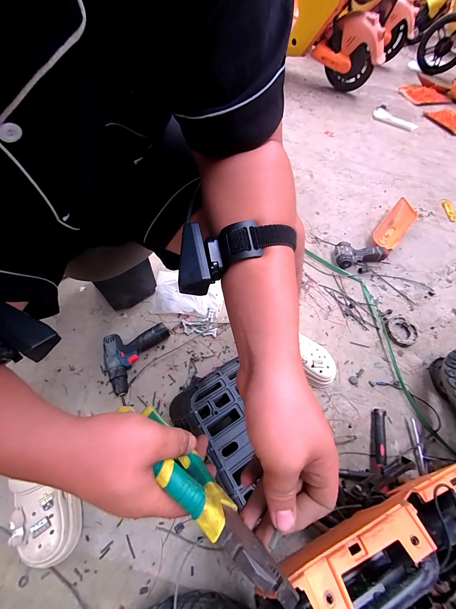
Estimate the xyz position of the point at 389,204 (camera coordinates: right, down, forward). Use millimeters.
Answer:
(815, -503, 1241)

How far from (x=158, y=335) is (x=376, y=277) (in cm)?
87.1

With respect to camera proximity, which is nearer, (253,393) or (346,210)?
(253,393)

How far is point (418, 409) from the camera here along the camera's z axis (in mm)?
715

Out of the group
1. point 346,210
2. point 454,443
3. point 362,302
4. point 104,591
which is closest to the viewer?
point 104,591

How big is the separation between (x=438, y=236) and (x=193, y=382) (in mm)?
1305

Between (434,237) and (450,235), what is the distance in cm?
8.2

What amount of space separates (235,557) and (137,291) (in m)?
0.736

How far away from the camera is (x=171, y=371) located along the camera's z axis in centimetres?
73.7

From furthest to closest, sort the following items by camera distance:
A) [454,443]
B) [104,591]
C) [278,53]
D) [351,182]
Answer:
[351,182] > [454,443] > [104,591] > [278,53]

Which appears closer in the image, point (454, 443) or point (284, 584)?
point (284, 584)

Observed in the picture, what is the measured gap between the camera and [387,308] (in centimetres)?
91.3

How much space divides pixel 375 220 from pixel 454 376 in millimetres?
810

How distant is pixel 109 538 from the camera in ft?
1.748

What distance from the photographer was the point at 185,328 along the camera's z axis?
32.10 inches

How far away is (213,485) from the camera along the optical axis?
212mm

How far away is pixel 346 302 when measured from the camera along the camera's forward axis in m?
0.914

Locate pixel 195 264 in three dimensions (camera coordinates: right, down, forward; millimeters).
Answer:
(-31, -37, 233)

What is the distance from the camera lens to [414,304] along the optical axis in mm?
928

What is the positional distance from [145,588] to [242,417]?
41.5cm

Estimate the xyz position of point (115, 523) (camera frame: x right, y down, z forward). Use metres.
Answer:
(-0.258, 0.500, 0.547)

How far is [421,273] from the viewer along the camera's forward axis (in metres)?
1.028

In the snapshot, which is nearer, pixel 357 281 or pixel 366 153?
pixel 357 281
